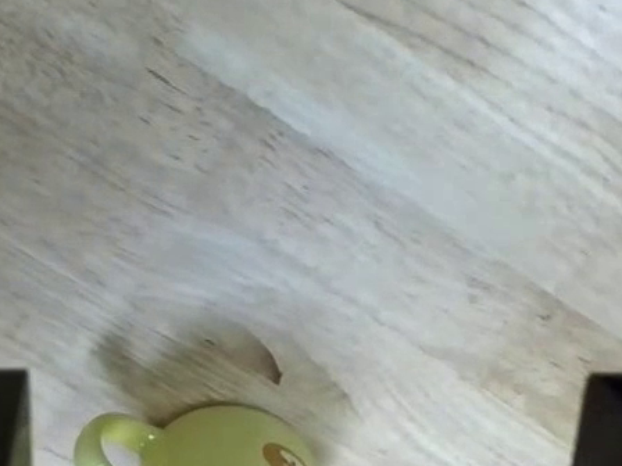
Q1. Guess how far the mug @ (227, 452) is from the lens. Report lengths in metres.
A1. 0.419 metres.

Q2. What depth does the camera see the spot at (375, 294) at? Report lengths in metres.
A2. 0.456 metres.

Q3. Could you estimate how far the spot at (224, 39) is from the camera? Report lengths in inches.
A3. 16.4 inches.

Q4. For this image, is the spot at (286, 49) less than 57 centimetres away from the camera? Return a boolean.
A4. True

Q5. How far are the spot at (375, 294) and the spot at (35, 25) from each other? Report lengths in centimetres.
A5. 18.5 centimetres.

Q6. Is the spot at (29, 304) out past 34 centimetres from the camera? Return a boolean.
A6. True

